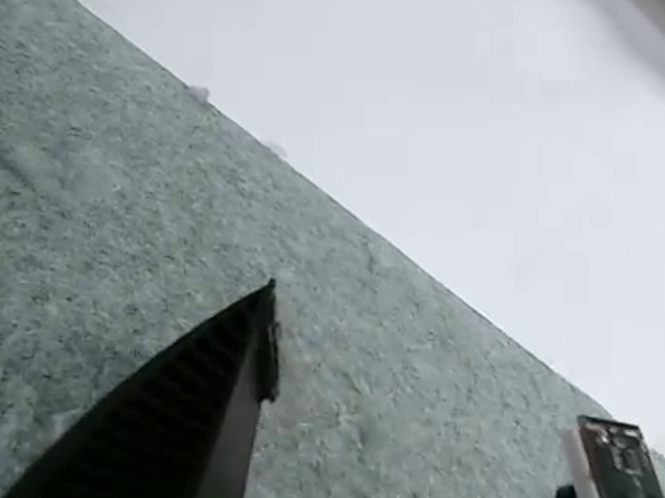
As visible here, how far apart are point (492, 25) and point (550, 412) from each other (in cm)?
27.2

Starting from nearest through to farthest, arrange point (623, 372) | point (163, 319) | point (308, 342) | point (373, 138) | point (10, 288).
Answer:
point (10, 288)
point (163, 319)
point (308, 342)
point (373, 138)
point (623, 372)

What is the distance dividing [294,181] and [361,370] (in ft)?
0.479

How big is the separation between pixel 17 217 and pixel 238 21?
21.2cm

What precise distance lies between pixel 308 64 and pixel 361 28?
4.1 cm

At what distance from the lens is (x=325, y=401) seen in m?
0.337

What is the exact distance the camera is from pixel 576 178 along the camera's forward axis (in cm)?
47.9

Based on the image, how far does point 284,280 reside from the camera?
15.00 inches

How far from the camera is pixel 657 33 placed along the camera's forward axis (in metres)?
0.426

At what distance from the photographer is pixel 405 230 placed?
50.4 centimetres

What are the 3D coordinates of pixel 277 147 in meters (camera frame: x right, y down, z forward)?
(-0.038, -0.069, 0.472)

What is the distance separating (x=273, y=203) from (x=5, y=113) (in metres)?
0.165

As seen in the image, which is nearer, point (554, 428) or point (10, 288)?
point (10, 288)

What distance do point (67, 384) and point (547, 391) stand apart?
38.7 centimetres

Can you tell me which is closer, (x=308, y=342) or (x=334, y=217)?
(x=308, y=342)

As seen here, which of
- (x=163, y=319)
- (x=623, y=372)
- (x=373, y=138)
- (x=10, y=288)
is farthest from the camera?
(x=623, y=372)

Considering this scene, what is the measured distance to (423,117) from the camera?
45.9cm

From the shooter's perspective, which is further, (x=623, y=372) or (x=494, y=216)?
(x=623, y=372)

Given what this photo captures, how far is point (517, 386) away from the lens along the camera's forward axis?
500mm

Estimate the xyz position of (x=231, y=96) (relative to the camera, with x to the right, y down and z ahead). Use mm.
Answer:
(-66, -100, 453)

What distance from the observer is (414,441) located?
1.213ft

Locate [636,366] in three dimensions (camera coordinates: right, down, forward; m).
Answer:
(0.236, 0.090, 0.563)

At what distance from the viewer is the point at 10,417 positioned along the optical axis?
21.9cm
